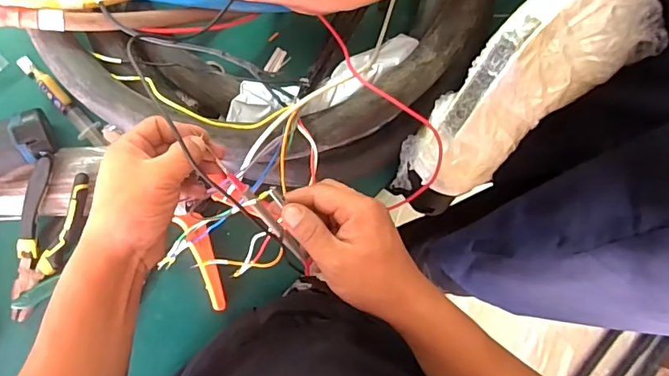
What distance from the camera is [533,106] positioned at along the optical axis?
46.8 centimetres

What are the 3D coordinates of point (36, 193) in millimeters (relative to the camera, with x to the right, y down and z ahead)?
(-307, 5, 456)

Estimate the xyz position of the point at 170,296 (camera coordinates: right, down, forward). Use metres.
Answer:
(-0.181, 0.119, 0.507)

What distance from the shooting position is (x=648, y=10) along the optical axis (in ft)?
1.383

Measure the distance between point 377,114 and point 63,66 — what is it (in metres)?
0.312

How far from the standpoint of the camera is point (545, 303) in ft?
2.410

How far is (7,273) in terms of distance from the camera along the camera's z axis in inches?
18.65

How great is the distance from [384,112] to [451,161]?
8.2cm

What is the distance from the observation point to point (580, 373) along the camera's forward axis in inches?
66.39

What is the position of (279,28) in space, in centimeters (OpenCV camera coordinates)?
(-6.8, -19.0, 56.3)

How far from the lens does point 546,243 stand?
2.098 ft

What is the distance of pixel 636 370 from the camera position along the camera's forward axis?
1703mm

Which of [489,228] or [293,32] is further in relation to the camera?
[489,228]

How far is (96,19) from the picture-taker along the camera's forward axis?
0.431 m

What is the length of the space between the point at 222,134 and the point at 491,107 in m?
0.244

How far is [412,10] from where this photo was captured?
0.611 meters

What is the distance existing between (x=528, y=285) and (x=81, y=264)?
0.621 metres

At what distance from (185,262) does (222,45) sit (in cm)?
25.8

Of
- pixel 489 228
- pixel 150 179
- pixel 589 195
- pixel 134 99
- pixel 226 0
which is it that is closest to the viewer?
pixel 150 179

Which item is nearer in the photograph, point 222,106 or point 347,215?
point 347,215

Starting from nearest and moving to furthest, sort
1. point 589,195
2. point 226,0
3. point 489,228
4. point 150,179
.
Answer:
point 150,179, point 226,0, point 589,195, point 489,228

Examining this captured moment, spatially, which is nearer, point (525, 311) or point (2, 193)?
point (2, 193)

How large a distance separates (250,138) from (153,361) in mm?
266
